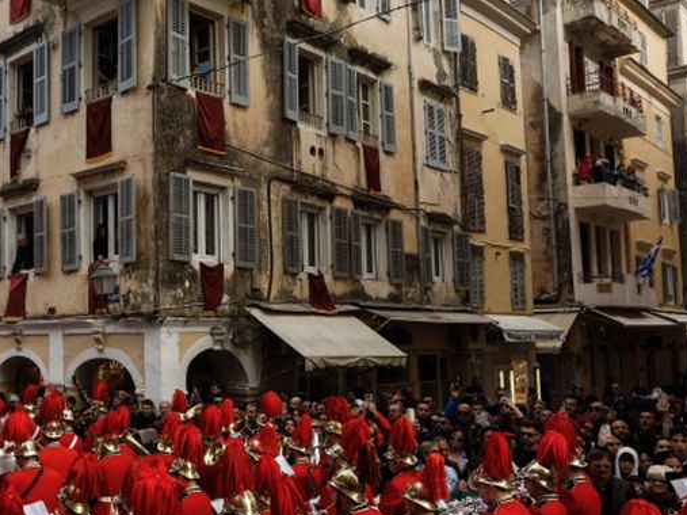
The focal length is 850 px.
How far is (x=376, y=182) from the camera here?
21888 mm

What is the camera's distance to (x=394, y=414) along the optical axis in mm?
14768

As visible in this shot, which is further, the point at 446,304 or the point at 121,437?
the point at 446,304

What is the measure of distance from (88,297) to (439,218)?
10954mm

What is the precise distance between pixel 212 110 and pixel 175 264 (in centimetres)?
332

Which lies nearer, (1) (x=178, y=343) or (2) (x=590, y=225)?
(1) (x=178, y=343)

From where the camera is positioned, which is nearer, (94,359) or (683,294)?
(94,359)

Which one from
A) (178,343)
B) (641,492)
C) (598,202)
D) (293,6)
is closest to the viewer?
(641,492)

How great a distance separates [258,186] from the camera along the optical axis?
18.2 m

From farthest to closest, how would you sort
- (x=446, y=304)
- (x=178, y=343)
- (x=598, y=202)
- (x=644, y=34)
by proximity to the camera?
(x=644, y=34) > (x=598, y=202) > (x=446, y=304) > (x=178, y=343)

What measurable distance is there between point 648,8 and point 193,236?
98.8 feet

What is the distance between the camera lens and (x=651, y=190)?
126 feet

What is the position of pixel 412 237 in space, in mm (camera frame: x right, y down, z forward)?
(1740, -518, 23209)

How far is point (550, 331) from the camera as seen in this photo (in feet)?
88.4

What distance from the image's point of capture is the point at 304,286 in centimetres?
1922

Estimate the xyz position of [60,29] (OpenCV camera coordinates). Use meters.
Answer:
(-6.30, -5.12, 18.25)

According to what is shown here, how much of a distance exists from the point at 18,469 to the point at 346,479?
3.78 meters

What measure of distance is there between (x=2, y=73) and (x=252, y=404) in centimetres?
1011

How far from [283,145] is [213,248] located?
3.11m

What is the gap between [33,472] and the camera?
7528 millimetres

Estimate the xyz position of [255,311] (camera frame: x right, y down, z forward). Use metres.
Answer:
(-1.81, 1.09, 17.30)

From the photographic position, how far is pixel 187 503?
6.75 metres

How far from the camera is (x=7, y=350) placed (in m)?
18.5
